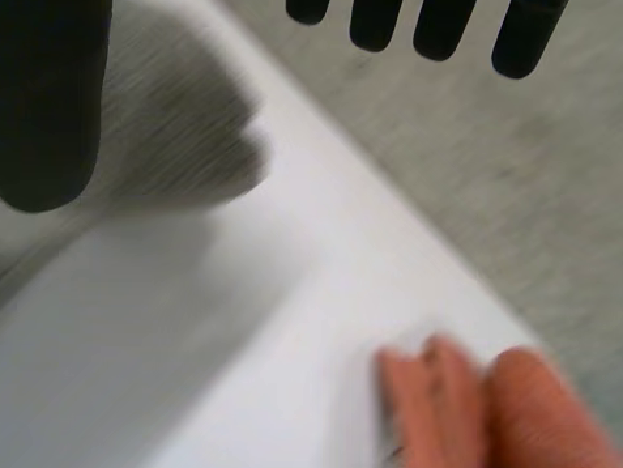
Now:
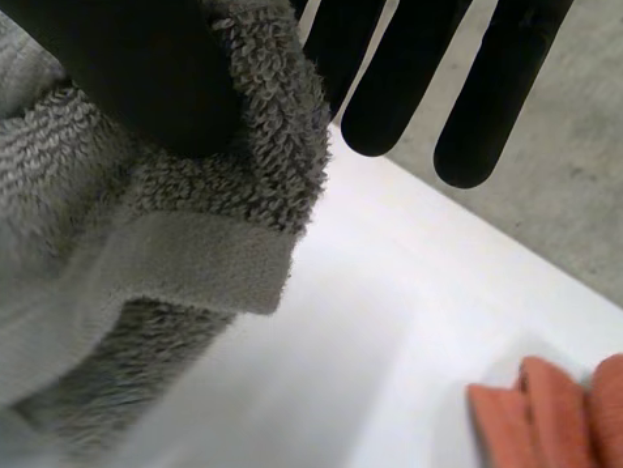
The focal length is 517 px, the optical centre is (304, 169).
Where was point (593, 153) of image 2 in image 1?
[527, 158]
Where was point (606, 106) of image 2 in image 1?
[551, 115]
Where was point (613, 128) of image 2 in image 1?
[551, 138]
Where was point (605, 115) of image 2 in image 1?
[547, 124]
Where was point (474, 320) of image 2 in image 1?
[389, 290]
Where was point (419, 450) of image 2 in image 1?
[321, 404]
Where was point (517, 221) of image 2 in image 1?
[439, 210]
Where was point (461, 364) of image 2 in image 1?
[372, 328]
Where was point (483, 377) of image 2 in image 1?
[391, 345]
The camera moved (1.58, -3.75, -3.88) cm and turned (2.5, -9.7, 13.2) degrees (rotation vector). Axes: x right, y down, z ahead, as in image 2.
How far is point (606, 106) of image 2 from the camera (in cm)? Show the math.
Same point in image 1: (551, 115)
Lens distortion: small
Without the rotation = (551, 115) rotated by (-2.5, 9.7, -13.2) degrees = (647, 63)
Parallax in y = 63 - 106 = -43 px
Pixels from centre = 63 - 169 = -106 px
Depth = (focal length × move down - pixels from centre × move ahead) / parallax = (517 × (-3.75) - (-106) × (-3.88)) / (-43) = (-1938.75 - 411.28) / (-43) = -2350.03 / (-43) = 54.7 cm
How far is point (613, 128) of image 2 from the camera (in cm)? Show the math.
Same point in image 1: (551, 138)
Lens distortion: small
Without the rotation = (551, 138) rotated by (-2.5, 9.7, -13.2) degrees = (654, 87)
Parallax in x = 654 - 613 = 41 px
Pixels from centre = 654 - 304 = 350 px
Depth = (focal length × move right - pixels from centre × move ahead) / parallax = (517 × 1.58 - 350 × (-3.88)) / 41 = (816.86 - (-1358)) / 41 = 2174.86 / 41 = 53.0 cm
